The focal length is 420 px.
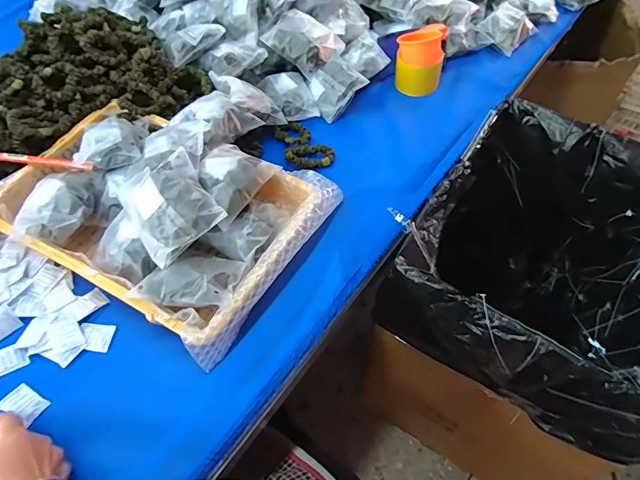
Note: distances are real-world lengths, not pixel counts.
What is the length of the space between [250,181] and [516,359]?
0.410 meters

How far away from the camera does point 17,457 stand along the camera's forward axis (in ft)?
1.269

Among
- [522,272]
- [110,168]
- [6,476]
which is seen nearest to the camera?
[6,476]

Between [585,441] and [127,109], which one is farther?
[127,109]

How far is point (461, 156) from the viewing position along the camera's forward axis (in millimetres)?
653

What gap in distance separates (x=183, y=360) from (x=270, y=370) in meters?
0.105

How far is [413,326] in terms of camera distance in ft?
1.957

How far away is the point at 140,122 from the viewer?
25.78 inches

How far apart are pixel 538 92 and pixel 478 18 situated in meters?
0.465

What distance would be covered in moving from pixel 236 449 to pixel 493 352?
0.334 m

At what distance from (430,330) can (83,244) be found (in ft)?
1.638

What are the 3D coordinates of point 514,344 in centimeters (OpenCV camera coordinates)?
(23.8, 12.8, 50.2)

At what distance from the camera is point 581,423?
55.1 centimetres

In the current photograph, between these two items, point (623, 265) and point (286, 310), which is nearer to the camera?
point (286, 310)

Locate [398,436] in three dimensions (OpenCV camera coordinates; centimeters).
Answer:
(21.1, 52.5, 110.4)

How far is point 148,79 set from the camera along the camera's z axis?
69.8 centimetres

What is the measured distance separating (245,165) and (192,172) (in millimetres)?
68

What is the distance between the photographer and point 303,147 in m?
0.687

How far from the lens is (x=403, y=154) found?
68.6 cm

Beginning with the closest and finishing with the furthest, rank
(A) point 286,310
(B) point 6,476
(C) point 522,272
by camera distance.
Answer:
(B) point 6,476
(A) point 286,310
(C) point 522,272

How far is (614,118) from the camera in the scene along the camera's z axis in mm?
1471

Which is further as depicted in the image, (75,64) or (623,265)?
(623,265)

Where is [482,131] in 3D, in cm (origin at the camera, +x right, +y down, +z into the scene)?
(26.9, -18.0, 68.1)
